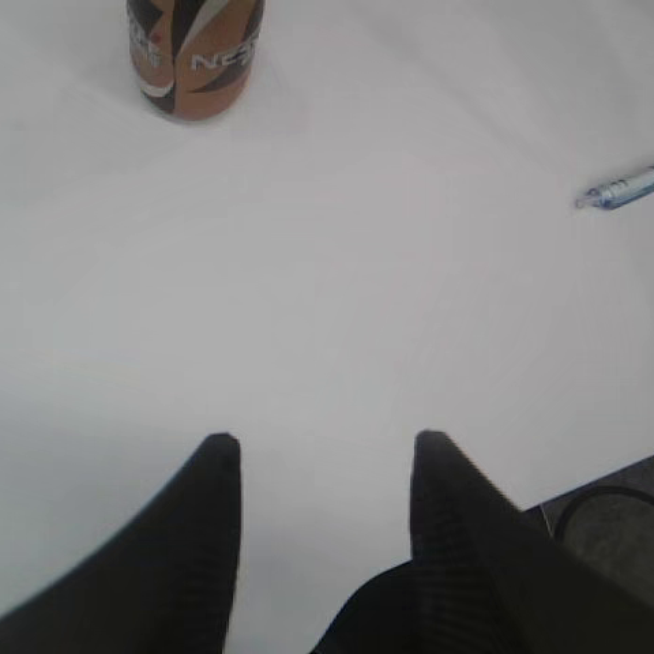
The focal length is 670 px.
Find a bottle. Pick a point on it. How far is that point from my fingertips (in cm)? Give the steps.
Where the fingertips would meet: at (328, 480), depth ≈ 12.0 cm
Bottle: at (195, 56), depth ≈ 28.1 cm
Forward = object depth − fingertip depth = 28.1 − 12.0 = 16.1 cm
Right of the fingertips ≈ -5.3 cm
Down from the fingertips ≈ -13.5 cm
Distance = √(forward² + right² + down²) = √(16.1² + (-5.3)² + (-13.5)²) = 21.7 cm
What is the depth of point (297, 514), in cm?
32.1
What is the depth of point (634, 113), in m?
0.407
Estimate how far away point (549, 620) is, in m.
0.066
